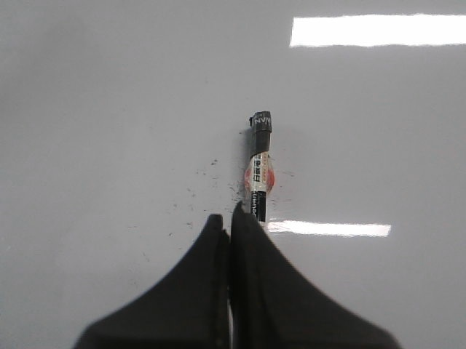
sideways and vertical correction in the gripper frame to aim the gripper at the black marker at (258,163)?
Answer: Right by 0.027 meters and down by 0.050 meters
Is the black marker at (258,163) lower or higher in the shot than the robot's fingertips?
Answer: Higher
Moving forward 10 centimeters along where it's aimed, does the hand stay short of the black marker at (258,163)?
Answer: Yes
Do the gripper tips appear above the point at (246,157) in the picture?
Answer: No
